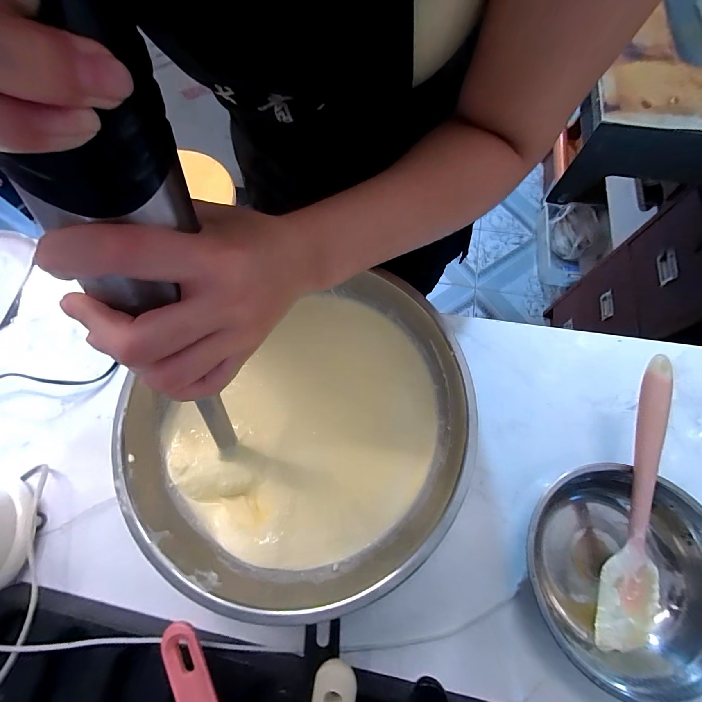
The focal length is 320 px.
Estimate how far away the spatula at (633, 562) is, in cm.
29.9
